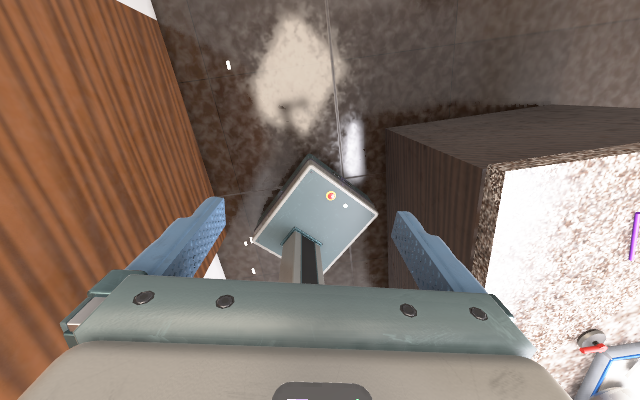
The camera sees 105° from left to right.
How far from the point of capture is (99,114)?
711mm

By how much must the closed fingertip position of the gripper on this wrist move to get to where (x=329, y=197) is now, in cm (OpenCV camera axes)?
(5.1, -2.4, 101.8)

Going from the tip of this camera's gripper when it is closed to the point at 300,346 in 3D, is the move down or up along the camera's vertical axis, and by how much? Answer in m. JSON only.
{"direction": "down", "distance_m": 0.023}

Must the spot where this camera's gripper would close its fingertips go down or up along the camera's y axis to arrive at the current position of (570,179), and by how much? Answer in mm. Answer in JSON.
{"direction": "up", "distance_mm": 59}

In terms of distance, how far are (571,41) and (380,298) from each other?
187.5cm

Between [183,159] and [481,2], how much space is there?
155.2 cm

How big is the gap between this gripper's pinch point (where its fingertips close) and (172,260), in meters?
0.085

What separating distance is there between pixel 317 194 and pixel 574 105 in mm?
1352

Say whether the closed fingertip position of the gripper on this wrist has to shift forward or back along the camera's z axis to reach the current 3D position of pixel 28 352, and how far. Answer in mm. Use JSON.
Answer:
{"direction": "forward", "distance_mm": 307}

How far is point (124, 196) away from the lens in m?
0.760

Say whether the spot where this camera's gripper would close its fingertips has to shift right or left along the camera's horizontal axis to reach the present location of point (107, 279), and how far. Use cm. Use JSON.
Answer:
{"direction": "left", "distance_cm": 6.4}

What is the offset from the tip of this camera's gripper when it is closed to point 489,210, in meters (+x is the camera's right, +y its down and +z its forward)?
(0.433, 0.015, 0.461)

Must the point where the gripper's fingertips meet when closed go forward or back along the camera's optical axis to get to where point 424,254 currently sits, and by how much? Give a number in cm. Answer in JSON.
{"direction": "back", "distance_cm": 4.0}

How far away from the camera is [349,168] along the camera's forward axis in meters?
1.412

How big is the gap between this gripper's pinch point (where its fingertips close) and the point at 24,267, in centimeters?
66.5

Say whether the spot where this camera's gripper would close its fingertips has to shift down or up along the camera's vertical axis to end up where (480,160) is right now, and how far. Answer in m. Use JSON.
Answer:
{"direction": "up", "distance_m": 0.119}

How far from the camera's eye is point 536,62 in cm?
125.6

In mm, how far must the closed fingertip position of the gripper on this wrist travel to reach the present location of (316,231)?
1108

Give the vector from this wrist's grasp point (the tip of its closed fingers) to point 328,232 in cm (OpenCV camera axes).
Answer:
(4.9, 15.5, 110.5)

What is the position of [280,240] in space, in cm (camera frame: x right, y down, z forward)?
(-20.2, 20.7, 126.8)
